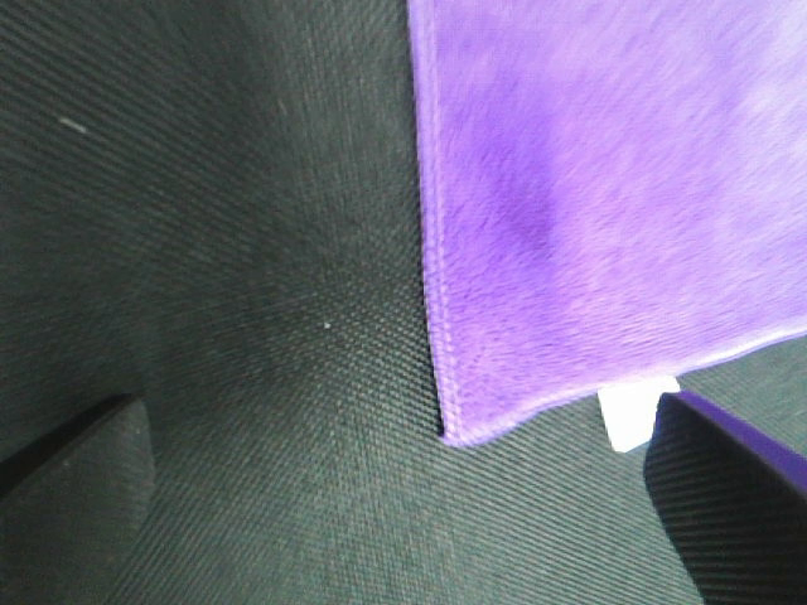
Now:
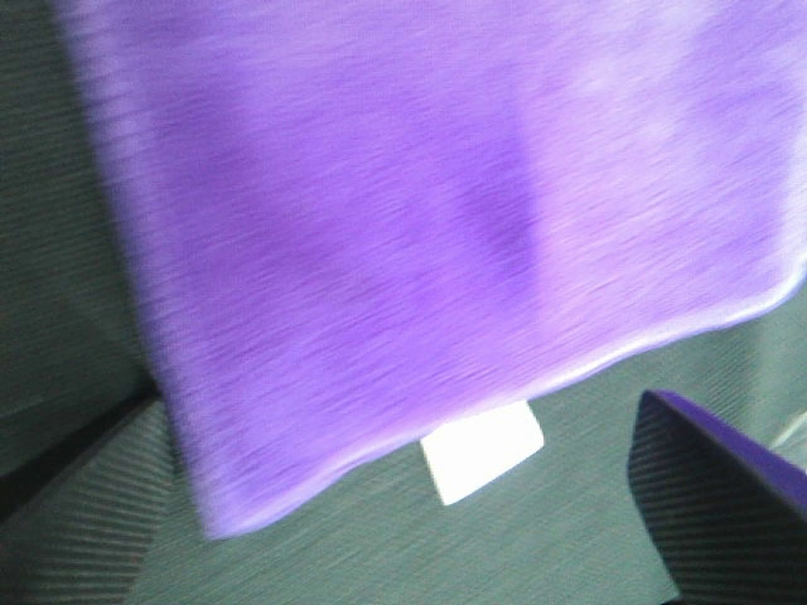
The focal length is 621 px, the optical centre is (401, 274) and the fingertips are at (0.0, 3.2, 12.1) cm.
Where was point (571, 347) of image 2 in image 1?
[725, 329]
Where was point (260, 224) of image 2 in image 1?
[506, 198]
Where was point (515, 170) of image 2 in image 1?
[693, 172]
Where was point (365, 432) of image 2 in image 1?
[558, 379]
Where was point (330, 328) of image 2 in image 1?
[541, 288]
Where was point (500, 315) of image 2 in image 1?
[670, 294]
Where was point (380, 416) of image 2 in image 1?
[571, 367]
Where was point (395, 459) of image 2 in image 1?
[579, 407]
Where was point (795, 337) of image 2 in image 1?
out of view
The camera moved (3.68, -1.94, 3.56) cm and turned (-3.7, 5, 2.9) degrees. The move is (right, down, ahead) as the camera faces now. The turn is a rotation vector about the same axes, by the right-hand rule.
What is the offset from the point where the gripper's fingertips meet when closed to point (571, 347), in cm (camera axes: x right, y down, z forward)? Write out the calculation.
Same point in image 1: (725, 329)
Lens distortion: small
Without the rotation = (725, 329) rotated by (3.7, -5, -2.9) degrees = (659, 273)
Disparity in x = 659 − 571 = 88 px
Pixels from centre = 659 − 401 = 258 px
Depth = (focal length × move right − pixels from centre × move ahead) ÷ disparity = (621 × 3.68 − 258 × 3.56) ÷ 88 = (2285.28 − 918.48) ÷ 88 = 1366.8 ÷ 88 = 15.5 cm
Right of the camera = (x − centre x) × depth ÷ focal length = (571 − 401) × 15.5 ÷ 621 = 4.2 cm
Down from the camera = (y − centre y) × depth ÷ focal length = (347 − 274) × 15.5 ÷ 621 = 1.8 cm
Offset = (right, down, depth) − fingertips = (4.2, 1.8, 15.5) − (0.0, 3.2, 12.1) = (4.2, -1.4, 3.4) cm
Between the fingers? no
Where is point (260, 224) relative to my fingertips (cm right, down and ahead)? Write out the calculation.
Same point in image 1: (506, 198)
Lens distortion: small
Without the rotation = (506, 198) rotated by (3.7, -5, -2.9) degrees = (447, 154)
Disparity in x = 447 − 260 = 187 px
Pixels from centre = 447 − 401 = 46 px
Depth = (focal length × move right − pixels from centre × move ahead) ÷ disparity = (621 × 3.68 − 46 × 3.56) ÷ 187 = (2285.28 − 163.76) ÷ 187 = 2121.52 ÷ 187 = 11.3 cm
Right of the camera = (x − centre x) × depth ÷ focal length = (260 − 401) × 11.3 ÷ 621 = -2.6 cm
Down from the camera = (y − centre y) × depth ÷ focal length = (224 − 274) × 11.3 ÷ 621 = -0.9 cm
Offset = (right, down, depth) − fingertips = (-2.6, -0.9, 11.3) − (0.0, 3.2, 12.1) = (-2.6, -4.1, -0.8) cm
Between the fingers? no
